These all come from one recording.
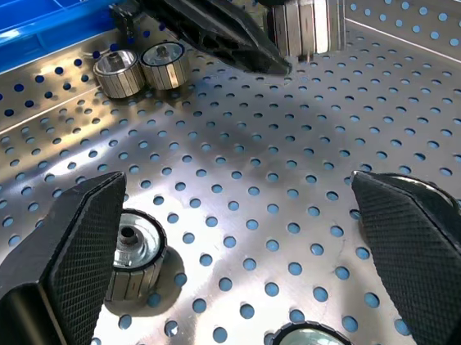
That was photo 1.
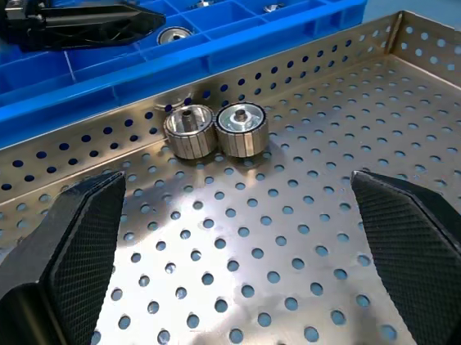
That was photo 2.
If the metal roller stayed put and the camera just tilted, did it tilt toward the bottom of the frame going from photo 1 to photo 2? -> no
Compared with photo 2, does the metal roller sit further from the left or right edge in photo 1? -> right
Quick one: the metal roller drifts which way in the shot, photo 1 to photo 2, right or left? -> right
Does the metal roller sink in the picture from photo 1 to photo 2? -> yes
